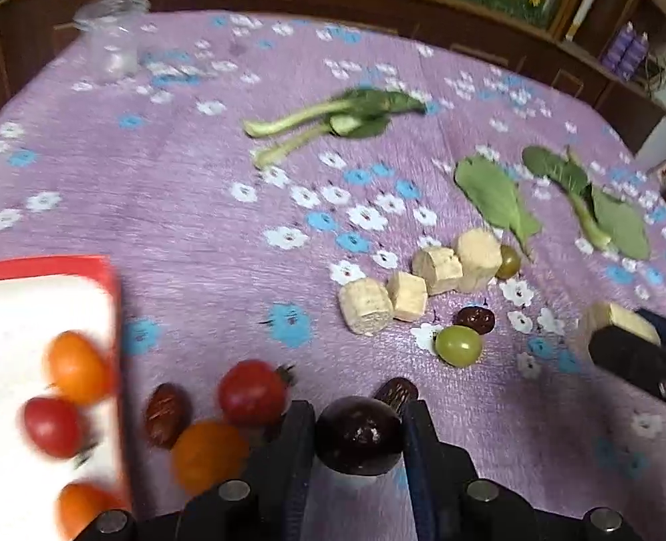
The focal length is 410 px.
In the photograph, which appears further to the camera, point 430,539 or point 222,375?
point 222,375

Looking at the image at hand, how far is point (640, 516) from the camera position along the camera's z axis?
0.180 meters

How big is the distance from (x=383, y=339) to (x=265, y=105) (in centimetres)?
26.0

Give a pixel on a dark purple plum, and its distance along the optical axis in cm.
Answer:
(359, 435), 10.7 cm

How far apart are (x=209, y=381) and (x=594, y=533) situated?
185 mm

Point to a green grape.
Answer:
(458, 346)

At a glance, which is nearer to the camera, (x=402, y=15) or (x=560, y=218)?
(x=560, y=218)

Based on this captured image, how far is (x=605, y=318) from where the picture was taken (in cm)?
14.3

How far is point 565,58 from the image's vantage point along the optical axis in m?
1.170

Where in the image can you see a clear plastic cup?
[113, 37]

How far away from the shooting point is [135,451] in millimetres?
168

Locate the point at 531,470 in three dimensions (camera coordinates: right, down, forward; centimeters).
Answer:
(11.4, 11.4, 19.6)

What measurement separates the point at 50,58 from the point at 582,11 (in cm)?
192.2

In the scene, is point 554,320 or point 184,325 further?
point 554,320

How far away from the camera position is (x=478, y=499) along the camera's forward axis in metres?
0.069

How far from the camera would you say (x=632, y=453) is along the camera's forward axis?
21.1 cm

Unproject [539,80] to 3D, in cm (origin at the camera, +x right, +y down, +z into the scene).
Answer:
(75.0, -72.8, 128.0)

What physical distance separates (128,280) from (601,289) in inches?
14.51

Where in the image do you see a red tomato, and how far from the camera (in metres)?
(252, 391), 0.175 metres

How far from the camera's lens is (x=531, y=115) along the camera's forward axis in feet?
1.674

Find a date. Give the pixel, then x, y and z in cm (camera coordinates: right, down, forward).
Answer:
[476, 319], at (8.8, 2.9, 24.0)

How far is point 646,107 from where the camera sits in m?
1.183
